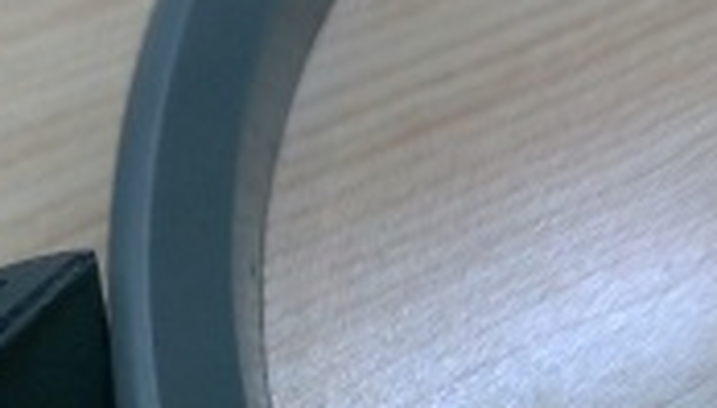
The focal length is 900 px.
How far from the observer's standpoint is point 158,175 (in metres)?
0.104

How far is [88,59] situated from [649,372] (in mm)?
92

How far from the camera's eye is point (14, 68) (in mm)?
141

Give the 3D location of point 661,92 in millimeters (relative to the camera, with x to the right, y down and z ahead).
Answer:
(46, -17, 133)

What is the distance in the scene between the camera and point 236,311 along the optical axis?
0.332 ft

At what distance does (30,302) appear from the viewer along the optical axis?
8.0 cm

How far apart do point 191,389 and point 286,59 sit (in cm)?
5.4

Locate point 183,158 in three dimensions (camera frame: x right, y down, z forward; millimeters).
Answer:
(-19, -5, 107)

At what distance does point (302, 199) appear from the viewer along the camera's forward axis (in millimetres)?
127

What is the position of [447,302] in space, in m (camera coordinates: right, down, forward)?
(0.012, 0.013, 0.118)

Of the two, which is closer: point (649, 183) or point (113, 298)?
point (113, 298)

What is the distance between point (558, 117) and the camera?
0.131 metres

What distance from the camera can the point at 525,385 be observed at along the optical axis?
0.366ft

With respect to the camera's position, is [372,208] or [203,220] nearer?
[203,220]

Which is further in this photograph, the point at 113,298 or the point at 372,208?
the point at 372,208

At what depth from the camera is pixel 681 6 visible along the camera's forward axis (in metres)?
0.141

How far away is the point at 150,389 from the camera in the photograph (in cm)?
8.8

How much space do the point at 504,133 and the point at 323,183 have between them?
0.089 feet

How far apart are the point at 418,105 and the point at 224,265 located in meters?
0.044

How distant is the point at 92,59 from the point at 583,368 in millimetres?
84

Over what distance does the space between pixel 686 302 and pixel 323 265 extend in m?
0.049
